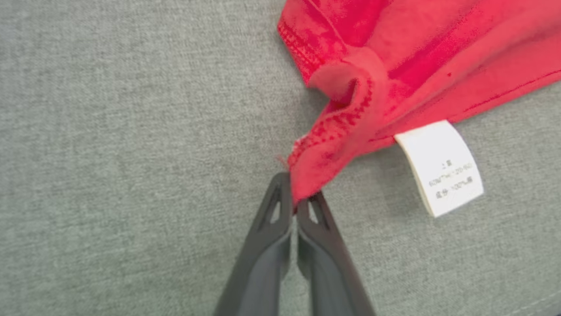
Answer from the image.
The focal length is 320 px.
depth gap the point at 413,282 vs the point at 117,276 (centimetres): 2.6
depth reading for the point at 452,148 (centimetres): 11.4
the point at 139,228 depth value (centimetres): 10.6
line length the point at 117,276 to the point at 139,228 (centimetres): 1.6
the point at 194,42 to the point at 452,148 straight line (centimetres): 10.6
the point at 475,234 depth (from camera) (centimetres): 13.8
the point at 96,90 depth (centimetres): 11.5
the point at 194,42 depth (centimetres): 12.9
